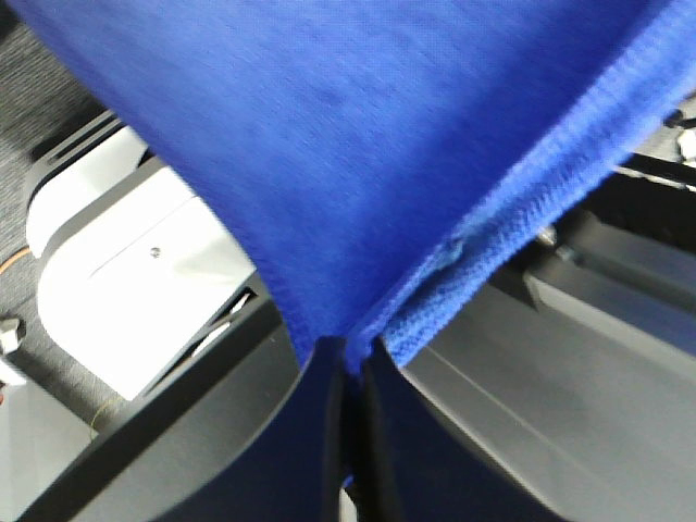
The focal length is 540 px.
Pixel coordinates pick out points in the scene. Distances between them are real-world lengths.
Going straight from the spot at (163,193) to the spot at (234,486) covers 39.7 centimetres.
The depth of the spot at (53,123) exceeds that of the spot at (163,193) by 44.7 centimetres.
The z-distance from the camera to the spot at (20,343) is 95.1 centimetres.
